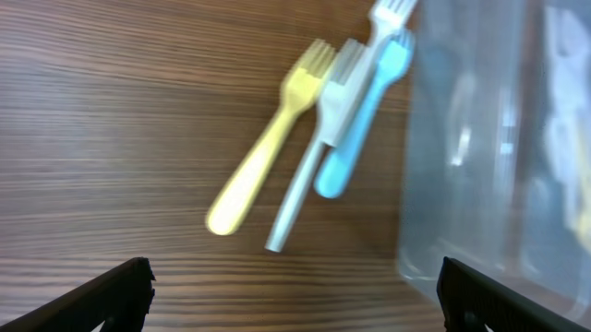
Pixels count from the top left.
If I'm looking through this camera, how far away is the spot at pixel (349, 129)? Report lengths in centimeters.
23.9 cm
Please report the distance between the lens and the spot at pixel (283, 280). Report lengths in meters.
0.230 m
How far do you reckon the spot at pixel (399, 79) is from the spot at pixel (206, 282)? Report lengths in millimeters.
222 mm
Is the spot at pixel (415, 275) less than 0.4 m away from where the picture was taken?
yes
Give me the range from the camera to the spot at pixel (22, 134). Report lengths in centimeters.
18.7 cm
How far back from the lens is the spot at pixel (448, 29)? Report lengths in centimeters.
26.4 cm
